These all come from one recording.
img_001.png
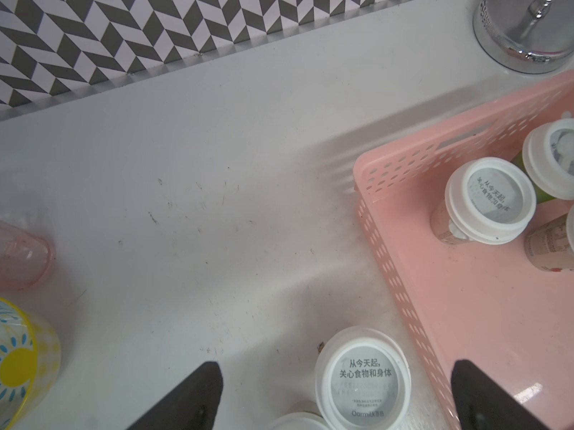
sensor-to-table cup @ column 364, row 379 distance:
6.5in.
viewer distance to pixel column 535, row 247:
8.8in.
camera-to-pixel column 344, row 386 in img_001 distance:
6.6in.
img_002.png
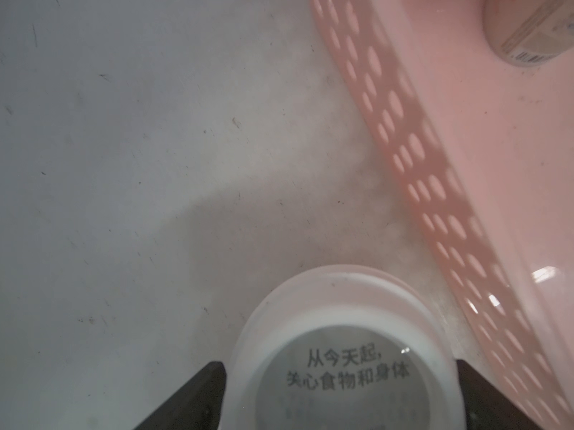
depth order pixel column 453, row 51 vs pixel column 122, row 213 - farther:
Pixel column 122, row 213.
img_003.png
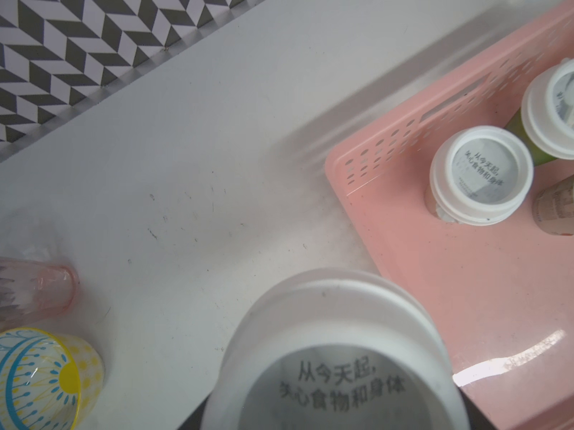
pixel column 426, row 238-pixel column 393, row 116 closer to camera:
Pixel column 393, row 116.
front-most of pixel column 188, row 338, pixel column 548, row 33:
Pixel column 548, row 33.
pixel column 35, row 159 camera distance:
14.5in.
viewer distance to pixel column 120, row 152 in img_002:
6.0in.
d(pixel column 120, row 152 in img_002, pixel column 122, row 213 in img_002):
1.3in.
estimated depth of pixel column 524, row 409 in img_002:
3.9in.
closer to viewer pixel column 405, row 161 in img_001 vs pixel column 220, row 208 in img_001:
Pixel column 405, row 161 in img_001.
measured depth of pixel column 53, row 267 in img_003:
11.9in.
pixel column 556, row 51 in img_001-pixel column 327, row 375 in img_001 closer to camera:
Pixel column 327, row 375 in img_001.
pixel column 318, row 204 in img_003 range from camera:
10.7in.
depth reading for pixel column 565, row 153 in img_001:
7.7in.
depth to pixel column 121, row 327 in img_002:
6.1in.
